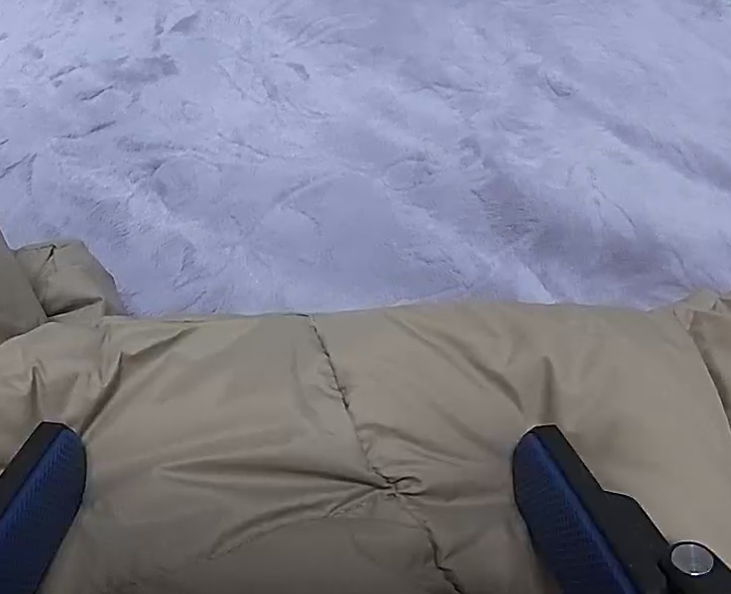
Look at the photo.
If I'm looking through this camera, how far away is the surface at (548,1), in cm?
34.6 cm
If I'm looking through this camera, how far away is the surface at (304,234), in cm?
23.4 cm
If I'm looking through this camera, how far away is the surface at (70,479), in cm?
10.1 cm
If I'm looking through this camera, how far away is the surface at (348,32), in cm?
29.2 cm
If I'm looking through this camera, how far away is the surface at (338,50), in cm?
28.4 cm
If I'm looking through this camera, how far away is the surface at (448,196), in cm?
26.0 cm
